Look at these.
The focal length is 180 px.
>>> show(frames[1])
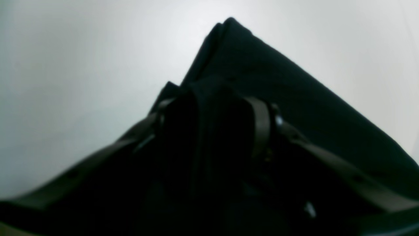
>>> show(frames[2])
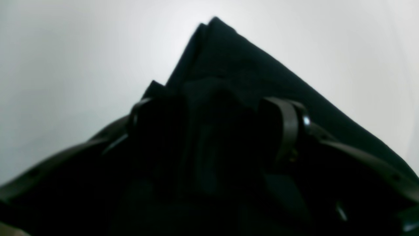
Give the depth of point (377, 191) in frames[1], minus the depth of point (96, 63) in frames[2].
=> -8.7 cm
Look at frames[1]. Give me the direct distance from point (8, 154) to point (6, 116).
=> Approximately 2.7 cm
